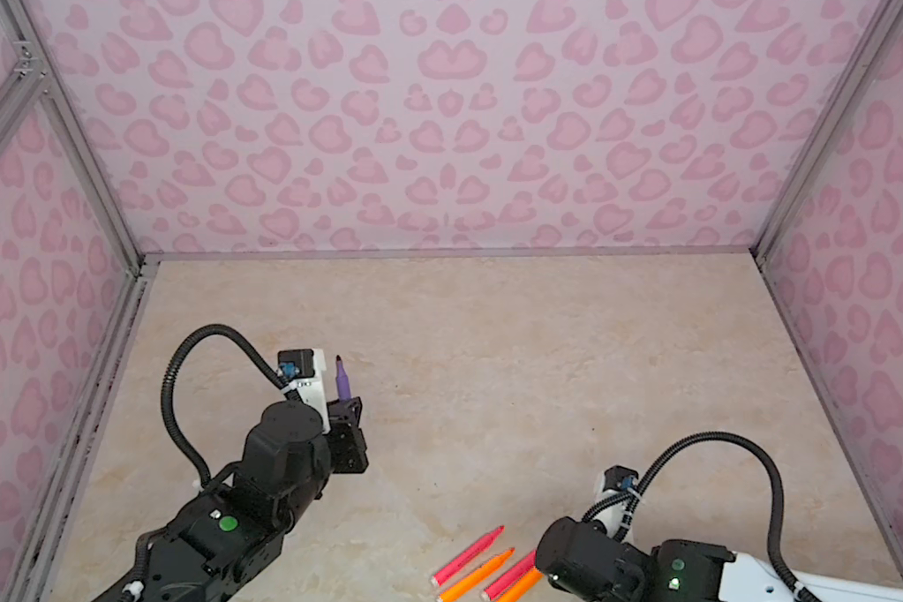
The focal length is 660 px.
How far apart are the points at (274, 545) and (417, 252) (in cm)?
75.4
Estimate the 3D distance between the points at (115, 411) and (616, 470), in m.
0.75
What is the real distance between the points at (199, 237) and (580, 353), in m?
0.72
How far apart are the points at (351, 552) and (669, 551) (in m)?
0.44
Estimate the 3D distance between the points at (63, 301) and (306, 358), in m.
0.58
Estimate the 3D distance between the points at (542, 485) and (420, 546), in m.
0.20
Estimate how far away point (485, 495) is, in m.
0.94
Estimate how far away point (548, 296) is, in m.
1.17
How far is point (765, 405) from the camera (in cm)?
102.9
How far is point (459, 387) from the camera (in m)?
1.05
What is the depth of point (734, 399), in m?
1.03
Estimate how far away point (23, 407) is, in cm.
95.1
